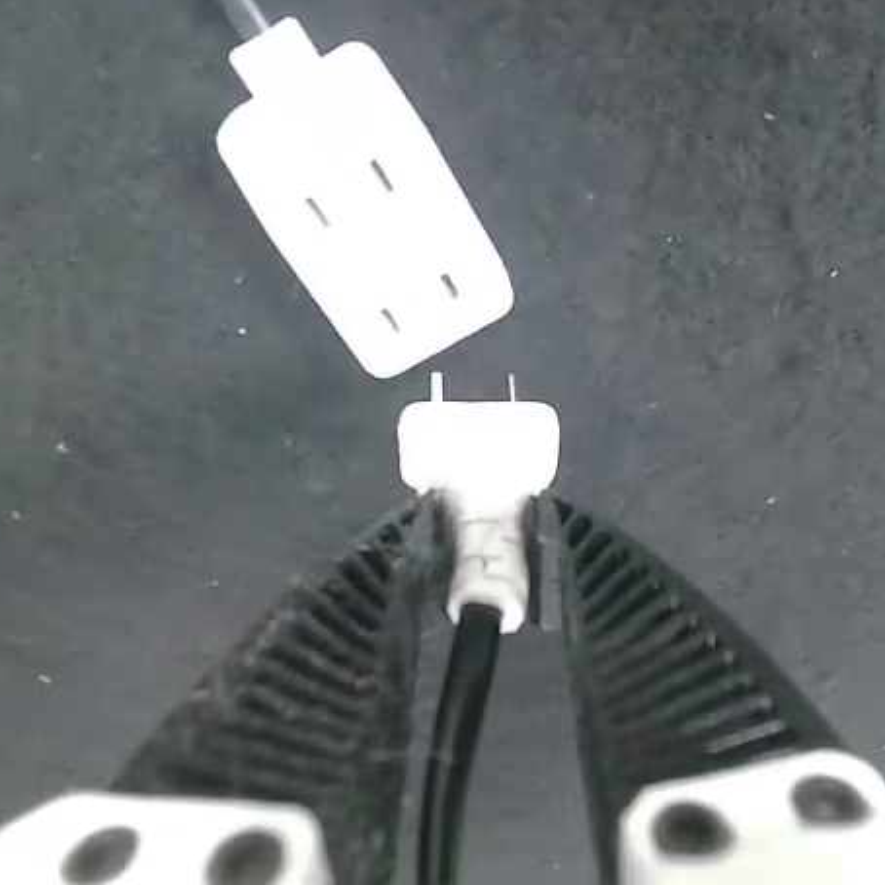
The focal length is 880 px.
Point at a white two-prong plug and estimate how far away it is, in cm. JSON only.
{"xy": [480, 443], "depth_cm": 13.8}
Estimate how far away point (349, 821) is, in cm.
8.0
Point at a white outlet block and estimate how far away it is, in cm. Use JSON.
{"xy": [363, 232], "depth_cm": 14.5}
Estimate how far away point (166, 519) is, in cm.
18.2
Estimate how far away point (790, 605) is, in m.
0.23
